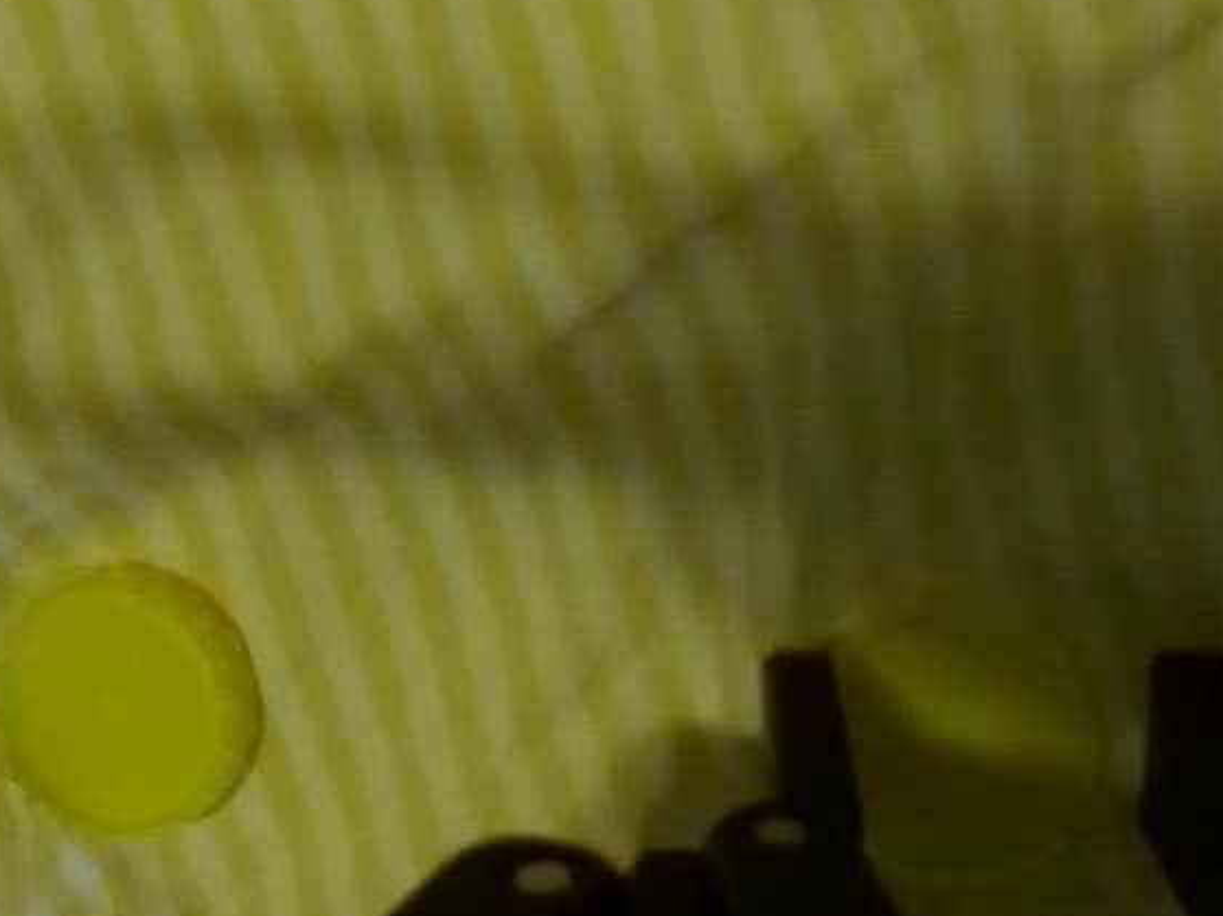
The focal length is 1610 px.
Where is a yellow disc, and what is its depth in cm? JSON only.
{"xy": [126, 713], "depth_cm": 18.5}
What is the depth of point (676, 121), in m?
0.161
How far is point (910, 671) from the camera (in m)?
0.168
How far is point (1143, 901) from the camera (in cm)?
16.9
